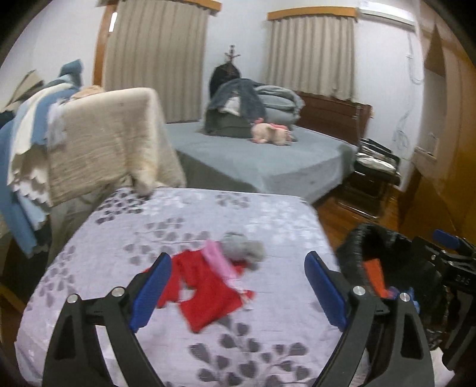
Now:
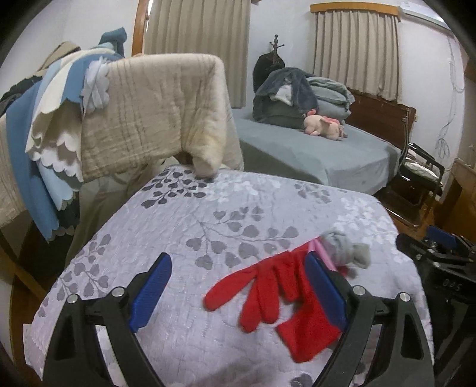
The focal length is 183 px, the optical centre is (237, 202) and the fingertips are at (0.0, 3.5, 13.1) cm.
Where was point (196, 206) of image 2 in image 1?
[134, 220]
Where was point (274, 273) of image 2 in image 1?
[178, 266]
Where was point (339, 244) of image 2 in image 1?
[230, 242]
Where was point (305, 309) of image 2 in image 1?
[199, 292]
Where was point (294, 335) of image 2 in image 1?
[191, 312]
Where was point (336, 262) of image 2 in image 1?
[231, 257]
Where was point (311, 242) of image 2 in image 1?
[207, 241]
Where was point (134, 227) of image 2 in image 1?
[90, 239]
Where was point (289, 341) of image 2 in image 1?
[187, 317]
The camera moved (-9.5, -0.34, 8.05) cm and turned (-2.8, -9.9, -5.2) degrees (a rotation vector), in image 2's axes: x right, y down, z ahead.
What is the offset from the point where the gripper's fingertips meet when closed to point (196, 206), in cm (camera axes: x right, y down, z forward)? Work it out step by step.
In image 1: (134, 220)
Lens distortion: too large to triangulate
Estimated depth ≈ 32.2 cm
Right of the camera = (x - centre x) × depth / focal length = (196 - 237) × 32.2 / 183 = -7.2 cm
Down from the camera = (y - centre y) × depth / focal length = (206 - 202) × 32.2 / 183 = 0.7 cm
From the fingertips = (right, down, depth) - fingertips = (-7.2, 0.7, 32.2) - (0.0, 3.5, 13.1) = (-7.2, -2.8, 19.1) cm
Would the fingertips close on that exact spot? no
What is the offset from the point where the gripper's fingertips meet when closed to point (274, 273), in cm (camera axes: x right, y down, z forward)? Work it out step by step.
In image 1: (178, 266)
Lens distortion: too large to triangulate
Estimated depth ≈ 19.9 cm
Right of the camera ≈ 4.3 cm
Down from the camera ≈ 8.2 cm
From the fingertips = (right, down, depth) - fingertips = (4.3, 8.2, 19.9) - (0.0, 3.5, 13.1) = (4.3, 4.7, 6.8) cm
Would the fingertips close on that exact spot? no
